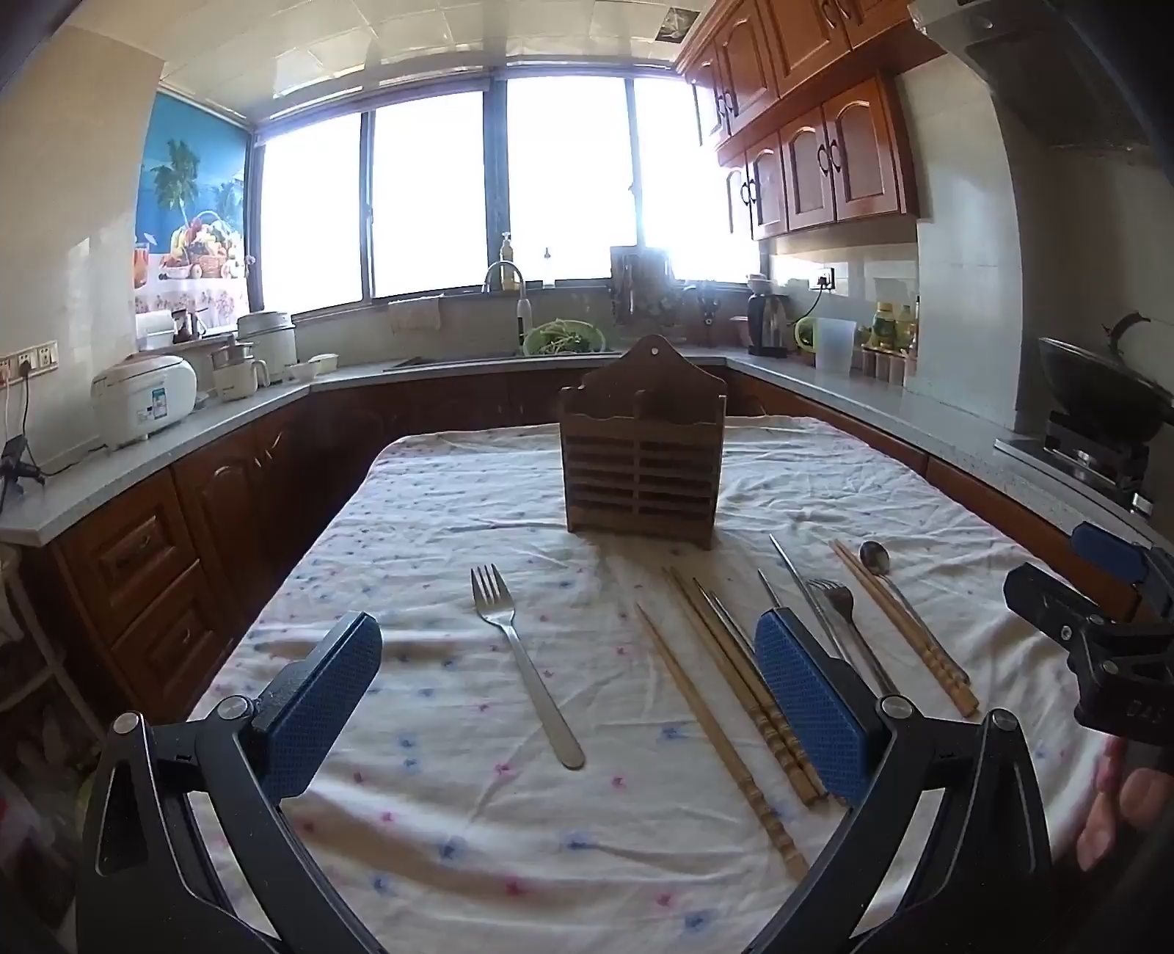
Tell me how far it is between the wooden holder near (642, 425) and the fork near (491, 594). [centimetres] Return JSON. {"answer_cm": 18.8}
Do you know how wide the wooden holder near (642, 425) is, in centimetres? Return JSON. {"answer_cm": 14.5}
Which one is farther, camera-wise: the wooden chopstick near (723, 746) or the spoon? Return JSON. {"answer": "spoon"}
